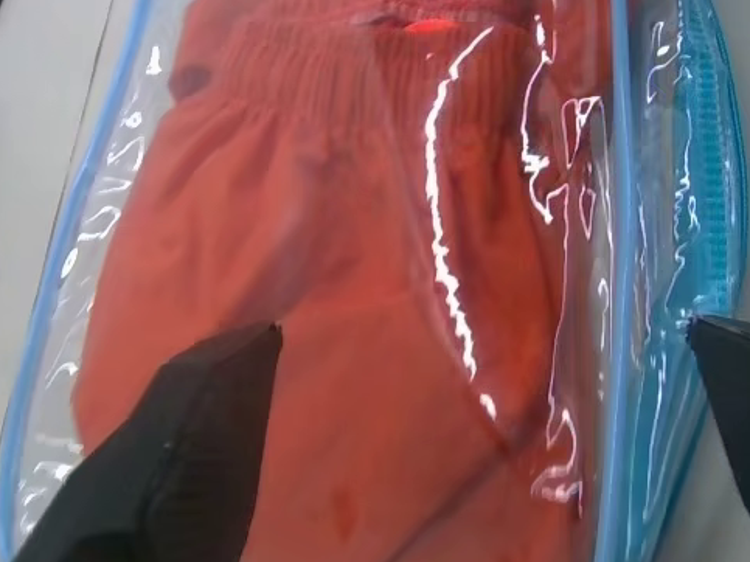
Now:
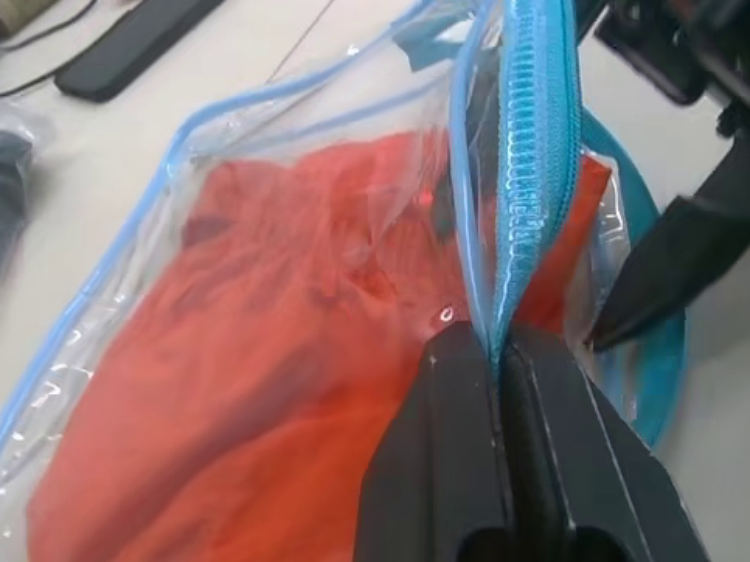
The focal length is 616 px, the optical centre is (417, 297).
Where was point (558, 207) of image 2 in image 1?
moved
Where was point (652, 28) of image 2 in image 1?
out of view
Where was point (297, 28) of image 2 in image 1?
out of view
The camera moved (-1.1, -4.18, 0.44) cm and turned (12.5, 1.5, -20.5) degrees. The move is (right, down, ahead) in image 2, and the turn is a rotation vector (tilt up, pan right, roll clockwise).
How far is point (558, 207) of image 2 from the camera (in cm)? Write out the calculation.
Match in image 1: it moved, so can't triangulate
Depth by eye ≈ 9.7 cm
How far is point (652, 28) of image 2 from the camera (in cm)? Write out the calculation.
Match in image 1: out of view, so can't triangulate
Depth by eye ≈ 15.8 cm
